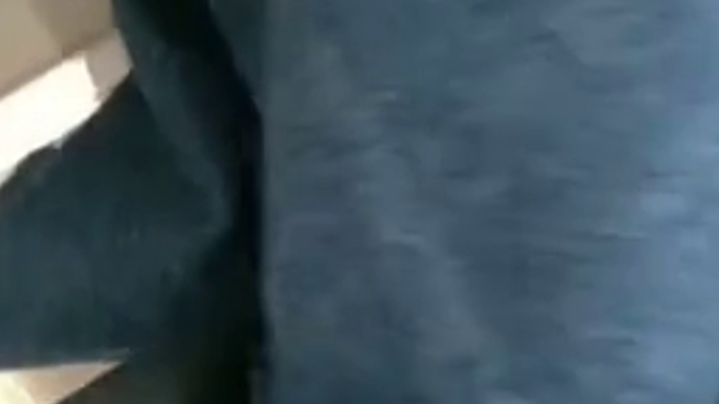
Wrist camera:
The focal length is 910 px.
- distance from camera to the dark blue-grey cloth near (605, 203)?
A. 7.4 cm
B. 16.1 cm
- A.
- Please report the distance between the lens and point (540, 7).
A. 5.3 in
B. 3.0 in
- B.
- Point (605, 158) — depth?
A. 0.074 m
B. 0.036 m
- A.
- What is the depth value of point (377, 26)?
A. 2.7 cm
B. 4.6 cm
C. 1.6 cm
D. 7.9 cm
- D.
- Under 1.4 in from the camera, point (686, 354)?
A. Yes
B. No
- B.
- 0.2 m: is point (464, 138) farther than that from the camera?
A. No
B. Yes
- A.
